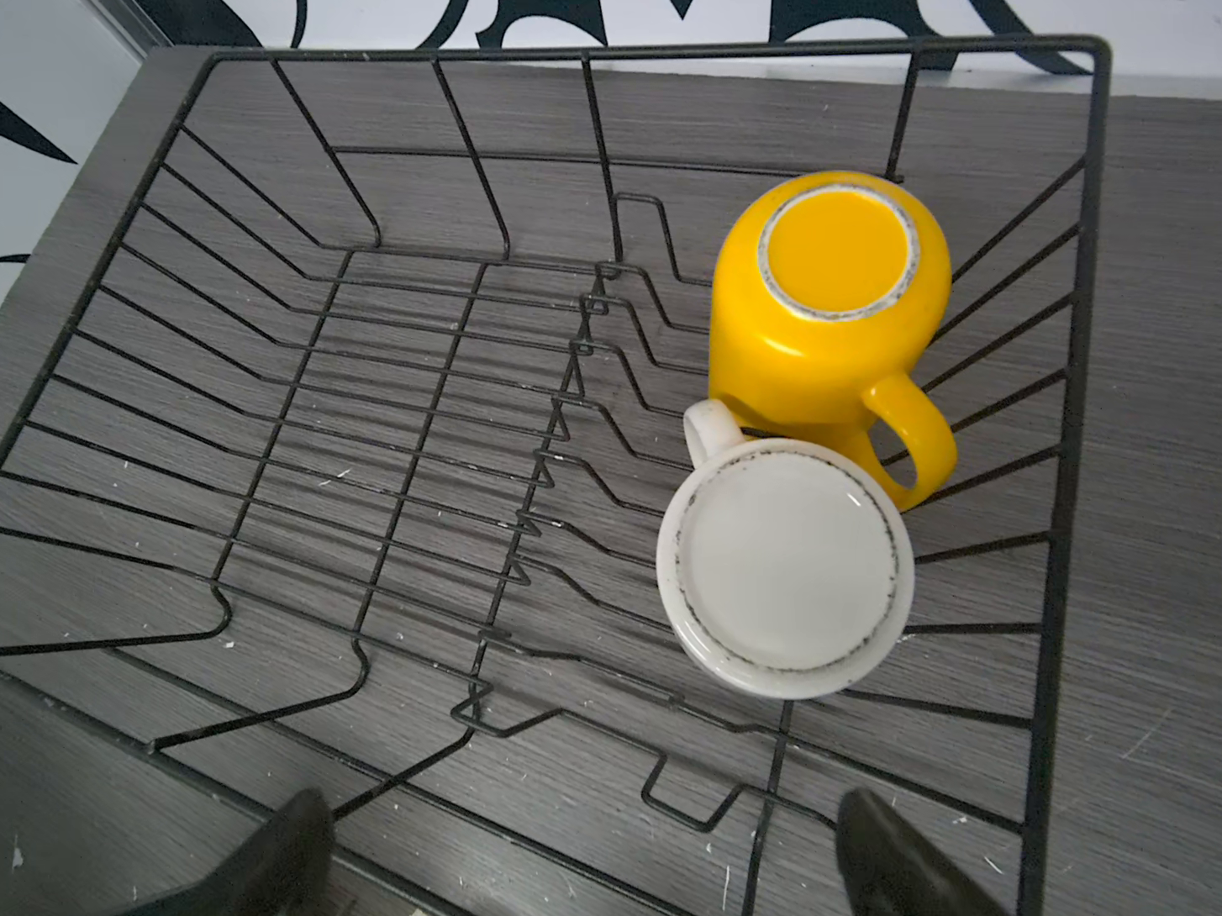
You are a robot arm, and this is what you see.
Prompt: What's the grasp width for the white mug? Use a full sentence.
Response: For the white mug, the width is 8.2 centimeters.

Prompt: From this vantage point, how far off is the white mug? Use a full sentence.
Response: The white mug appears at a camera distance of 18.4 centimeters.

